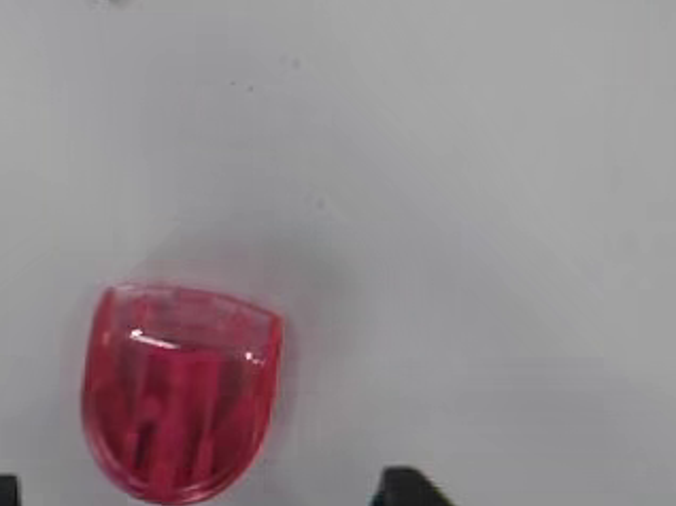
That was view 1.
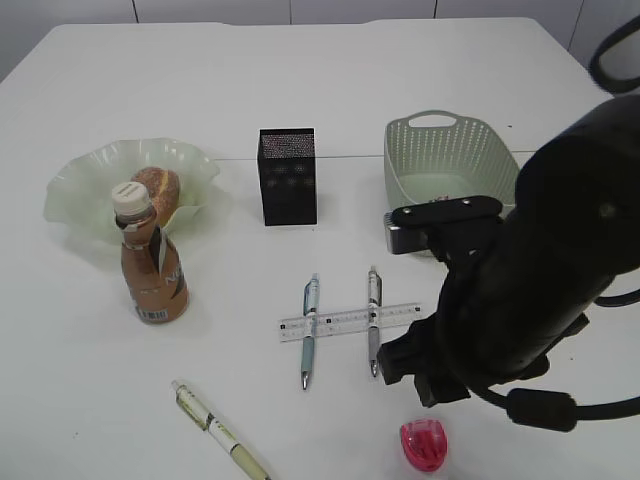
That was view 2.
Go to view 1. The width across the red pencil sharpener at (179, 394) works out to 37 mm.
